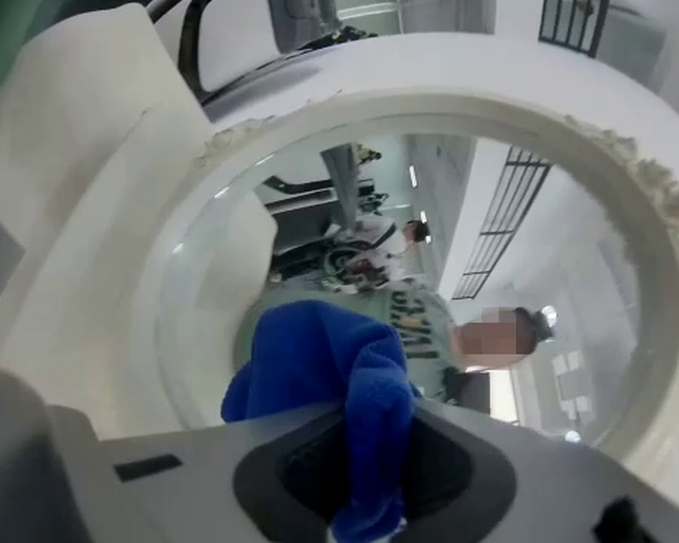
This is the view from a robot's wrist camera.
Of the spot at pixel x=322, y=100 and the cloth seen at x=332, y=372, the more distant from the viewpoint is the spot at pixel x=322, y=100.
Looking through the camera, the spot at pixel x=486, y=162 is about 218 cm away.
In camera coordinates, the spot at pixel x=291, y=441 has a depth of 6 cm.
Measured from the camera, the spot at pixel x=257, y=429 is 7 cm away.
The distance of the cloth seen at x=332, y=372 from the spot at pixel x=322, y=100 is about 36 cm.
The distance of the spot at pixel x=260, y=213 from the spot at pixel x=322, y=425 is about 78 cm.
